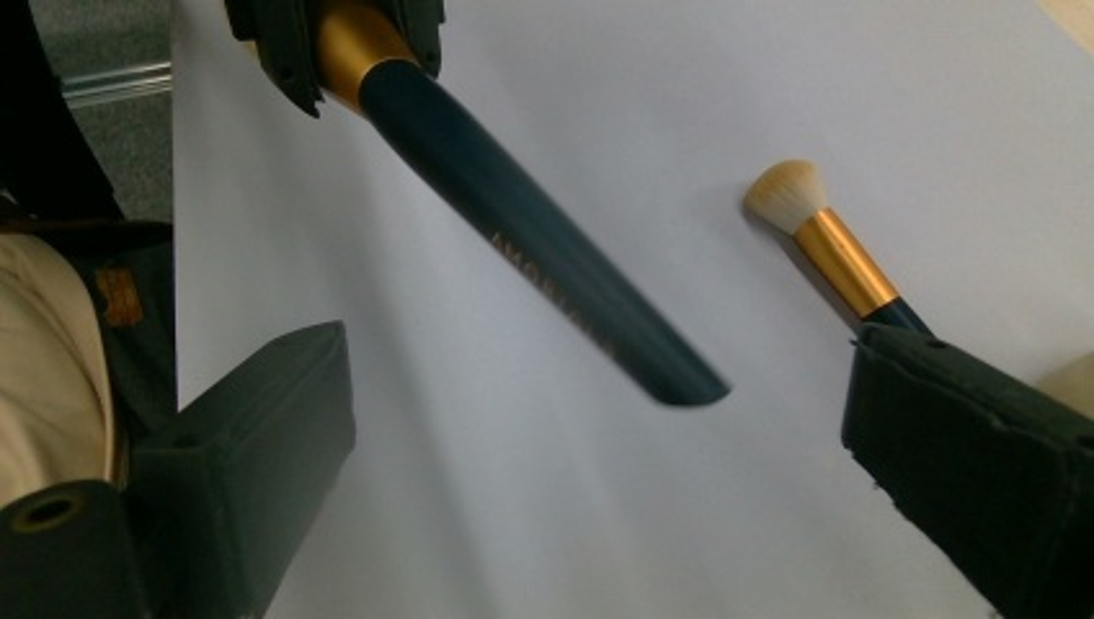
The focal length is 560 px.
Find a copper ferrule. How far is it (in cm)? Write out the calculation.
Location: (842, 259)
Endpoints: (809, 219), (879, 305)
Size in pixels = sqrt((879 - 809)**2 + (305 - 219)**2) = 111 px
Physical size ~ 4.4 cm
Depth = focal length * physical size / size in pixels = 560 * 4.4 / 111 = 22.2 cm
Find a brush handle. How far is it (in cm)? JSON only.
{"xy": [427, 127], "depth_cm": 11.1}
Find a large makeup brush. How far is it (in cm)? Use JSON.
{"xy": [785, 199], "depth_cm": 23.7}
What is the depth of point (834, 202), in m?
0.264
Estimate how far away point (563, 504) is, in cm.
19.4
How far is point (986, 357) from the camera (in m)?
0.231
